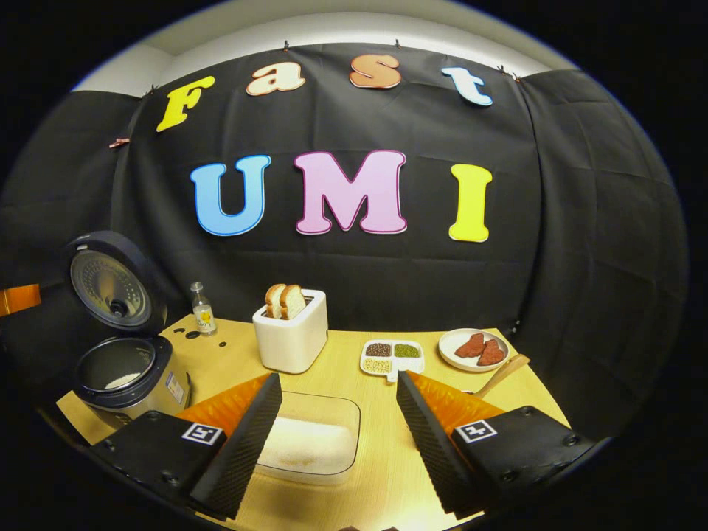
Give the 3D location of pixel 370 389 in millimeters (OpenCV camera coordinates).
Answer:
(42, 315, 466)

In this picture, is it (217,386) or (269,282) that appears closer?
(217,386)

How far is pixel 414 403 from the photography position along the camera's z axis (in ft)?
0.33

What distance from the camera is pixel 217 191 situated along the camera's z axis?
75.2 cm

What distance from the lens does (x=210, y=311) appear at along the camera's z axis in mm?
656

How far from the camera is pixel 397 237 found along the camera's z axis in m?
0.81

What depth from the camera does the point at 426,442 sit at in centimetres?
7.2

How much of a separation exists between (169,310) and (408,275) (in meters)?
1.05

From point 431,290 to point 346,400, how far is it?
570 millimetres

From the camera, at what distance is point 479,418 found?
0.07 metres

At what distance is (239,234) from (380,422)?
80.7cm

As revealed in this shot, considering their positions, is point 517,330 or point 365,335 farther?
point 517,330

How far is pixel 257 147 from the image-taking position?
73.1 cm

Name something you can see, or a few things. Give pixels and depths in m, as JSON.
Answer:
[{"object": "wooden spoon", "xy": [501, 375], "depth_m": 0.272}, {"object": "toaster", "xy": [291, 336], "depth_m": 0.498}, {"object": "wooden table", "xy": [337, 372], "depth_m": 0.530}]

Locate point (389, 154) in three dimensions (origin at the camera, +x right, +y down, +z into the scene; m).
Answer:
(0.133, -0.447, 0.749)

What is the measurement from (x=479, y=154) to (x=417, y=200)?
1.226 ft

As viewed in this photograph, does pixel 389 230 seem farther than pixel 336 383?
Yes

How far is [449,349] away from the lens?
602 millimetres
